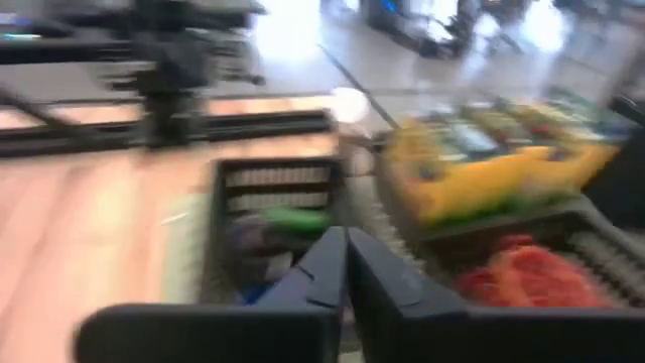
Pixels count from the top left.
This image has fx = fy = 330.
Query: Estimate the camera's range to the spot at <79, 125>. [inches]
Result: 22.8 inches.
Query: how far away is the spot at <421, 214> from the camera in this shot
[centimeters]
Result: 24.6 centimeters.
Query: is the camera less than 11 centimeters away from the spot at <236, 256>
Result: No.
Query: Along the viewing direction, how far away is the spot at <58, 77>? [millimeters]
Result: 864 millimeters.
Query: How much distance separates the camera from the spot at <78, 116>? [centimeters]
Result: 66.6 centimeters.
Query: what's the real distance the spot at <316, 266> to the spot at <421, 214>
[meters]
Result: 0.188 meters.
